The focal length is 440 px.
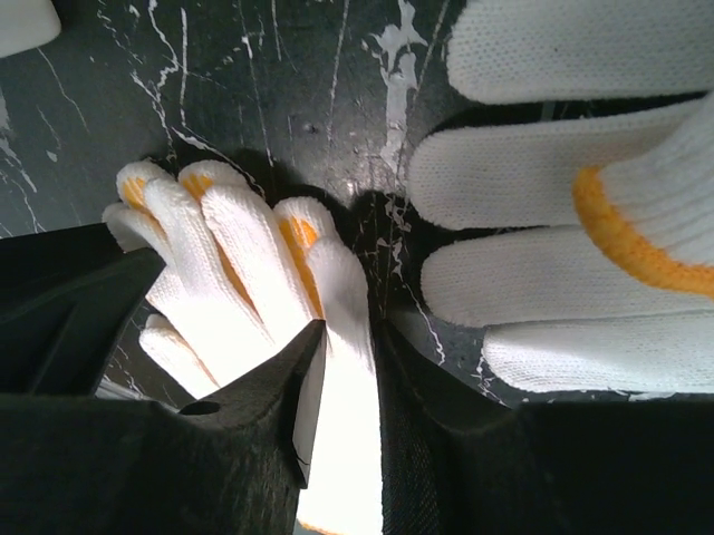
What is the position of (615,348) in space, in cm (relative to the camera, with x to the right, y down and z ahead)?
(7.0, 2.1, 11.8)

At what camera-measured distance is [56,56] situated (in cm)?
14.8

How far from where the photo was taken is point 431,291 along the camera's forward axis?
0.130 m

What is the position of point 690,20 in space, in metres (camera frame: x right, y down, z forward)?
(0.054, -0.041, 0.071)

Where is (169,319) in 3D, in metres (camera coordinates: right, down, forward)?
(-0.088, 0.022, 0.203)

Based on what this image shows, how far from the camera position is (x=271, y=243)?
13.9 cm

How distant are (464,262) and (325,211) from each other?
4.6 centimetres

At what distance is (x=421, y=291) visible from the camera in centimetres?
14.5

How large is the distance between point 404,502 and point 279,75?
0.107m

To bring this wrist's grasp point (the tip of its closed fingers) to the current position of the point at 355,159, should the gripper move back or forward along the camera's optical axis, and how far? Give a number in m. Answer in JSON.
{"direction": "back", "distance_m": 0.025}

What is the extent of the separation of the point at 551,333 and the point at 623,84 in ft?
0.227

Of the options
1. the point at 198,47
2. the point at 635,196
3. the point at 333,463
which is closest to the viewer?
the point at 635,196

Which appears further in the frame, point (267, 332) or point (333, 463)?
point (333, 463)

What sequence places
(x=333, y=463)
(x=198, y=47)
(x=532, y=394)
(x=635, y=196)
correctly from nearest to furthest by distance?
(x=635, y=196)
(x=198, y=47)
(x=532, y=394)
(x=333, y=463)

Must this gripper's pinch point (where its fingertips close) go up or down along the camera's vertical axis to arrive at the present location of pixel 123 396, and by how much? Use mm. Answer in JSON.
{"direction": "down", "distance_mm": 80}

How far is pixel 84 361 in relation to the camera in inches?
6.47

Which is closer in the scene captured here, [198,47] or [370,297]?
[198,47]

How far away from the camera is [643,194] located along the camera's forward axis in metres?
0.077

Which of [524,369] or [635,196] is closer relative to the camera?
[635,196]

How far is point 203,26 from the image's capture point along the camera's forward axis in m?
0.118

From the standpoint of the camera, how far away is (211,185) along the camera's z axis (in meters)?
0.139

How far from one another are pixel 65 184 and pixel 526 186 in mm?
195

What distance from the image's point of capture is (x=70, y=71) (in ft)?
0.489

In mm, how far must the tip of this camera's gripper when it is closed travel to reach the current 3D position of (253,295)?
38

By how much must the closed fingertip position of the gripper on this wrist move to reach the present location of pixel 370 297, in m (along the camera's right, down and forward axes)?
(0.007, -0.011, 0.008)

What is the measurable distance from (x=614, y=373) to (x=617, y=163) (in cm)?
7.1

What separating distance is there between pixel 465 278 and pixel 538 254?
0.067 feet
